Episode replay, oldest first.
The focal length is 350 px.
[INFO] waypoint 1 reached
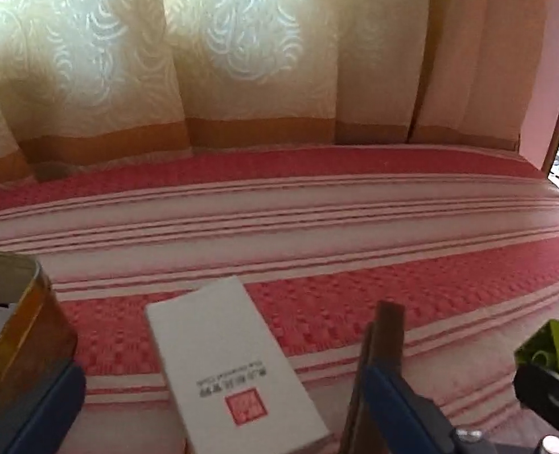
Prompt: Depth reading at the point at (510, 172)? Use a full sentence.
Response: Relative to the camera, the point at (510, 172) sits at a depth of 0.401 meters.

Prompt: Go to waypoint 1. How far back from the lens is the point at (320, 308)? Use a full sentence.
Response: The point at (320, 308) appears at a camera distance of 0.190 meters.

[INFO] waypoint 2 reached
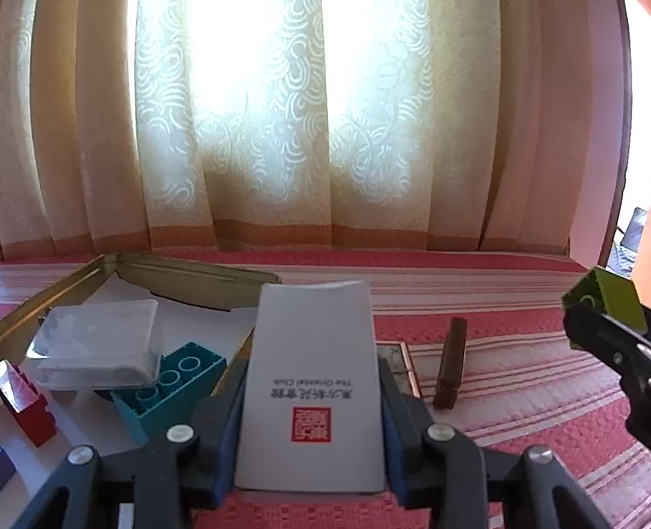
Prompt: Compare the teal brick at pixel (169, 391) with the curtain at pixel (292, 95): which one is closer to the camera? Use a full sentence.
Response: Between the teal brick at pixel (169, 391) and the curtain at pixel (292, 95), the lens is nearest to the teal brick.

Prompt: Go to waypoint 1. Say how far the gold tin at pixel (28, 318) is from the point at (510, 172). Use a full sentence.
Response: The distance separating the gold tin at pixel (28, 318) and the point at (510, 172) is roughly 0.527 meters.

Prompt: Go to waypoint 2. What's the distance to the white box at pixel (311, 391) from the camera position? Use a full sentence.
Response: Along the camera's viewing axis, the white box at pixel (311, 391) is 0.094 meters out.

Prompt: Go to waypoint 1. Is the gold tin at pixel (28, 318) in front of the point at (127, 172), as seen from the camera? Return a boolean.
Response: True

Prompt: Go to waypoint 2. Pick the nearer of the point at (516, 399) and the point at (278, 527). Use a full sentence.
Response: Of the point at (516, 399) and the point at (278, 527), the lower depth value goes to the point at (278, 527).

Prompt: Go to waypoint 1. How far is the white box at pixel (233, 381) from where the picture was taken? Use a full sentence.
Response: The range from the camera to the white box at pixel (233, 381) is 0.104 meters.

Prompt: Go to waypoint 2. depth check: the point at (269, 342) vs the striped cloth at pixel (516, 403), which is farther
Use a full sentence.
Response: Between the point at (269, 342) and the striped cloth at pixel (516, 403), the more distant from the lens is the striped cloth at pixel (516, 403).

